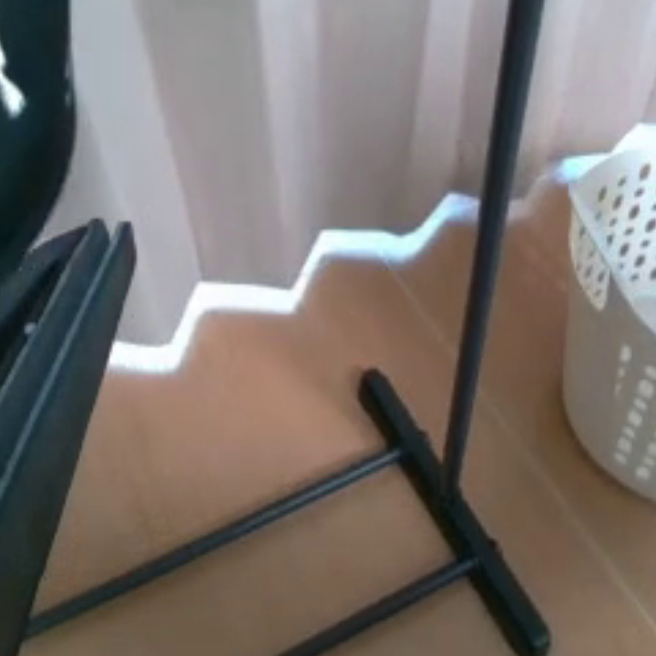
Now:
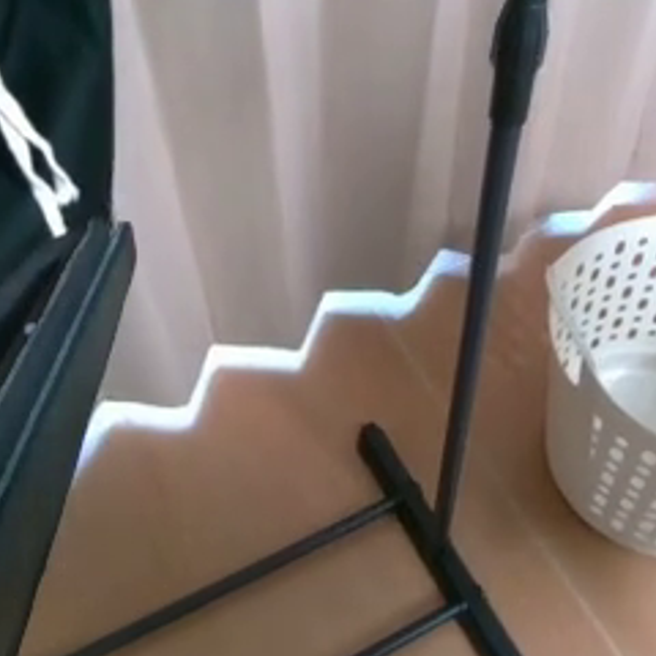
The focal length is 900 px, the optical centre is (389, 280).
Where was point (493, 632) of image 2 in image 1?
[507, 590]
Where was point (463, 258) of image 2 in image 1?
[471, 201]
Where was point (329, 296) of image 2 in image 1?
[325, 235]
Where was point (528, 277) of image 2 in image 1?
[543, 222]
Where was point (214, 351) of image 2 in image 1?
[200, 289]
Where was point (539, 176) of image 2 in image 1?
[555, 114]
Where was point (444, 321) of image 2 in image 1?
[450, 267]
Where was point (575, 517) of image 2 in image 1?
[595, 469]
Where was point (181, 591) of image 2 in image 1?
[166, 546]
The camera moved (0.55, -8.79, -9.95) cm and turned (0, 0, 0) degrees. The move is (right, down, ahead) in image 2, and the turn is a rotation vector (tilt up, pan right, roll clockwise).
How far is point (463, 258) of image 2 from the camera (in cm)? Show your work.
Same point in image 1: (471, 201)
Lens distortion: small
With the camera's turn undone = (471, 201) rotated by (0, 0, 0) degrees = (471, 201)
Parallax in y = 201 - 258 = -57 px
Pixels from centre = 201 - 280 = -79 px
Depth = (focal length * move down - pixels from centre * move ahead) / parallax = (900 * (-8.79) - (-79) * (-9.95)) / (-57) = (-7911 - 786.05) / (-57) = -8697.05 / (-57) = 152.6 cm
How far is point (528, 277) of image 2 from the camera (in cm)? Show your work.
Same point in image 1: (543, 222)
Lens distortion: small
With the camera's turn undone = (543, 222) rotated by (0, 0, 0) degrees = (543, 222)
Parallax in y = 222 - 277 = -55 px
Pixels from centre = 222 - 280 = -58 px
Depth = (focal length * move down - pixels from centre * move ahead) / parallax = (900 * (-8.79) - (-58) * (-9.95)) / (-55) = (-7911 - 577.1) / (-55) = -8488.1 / (-55) = 154.3 cm
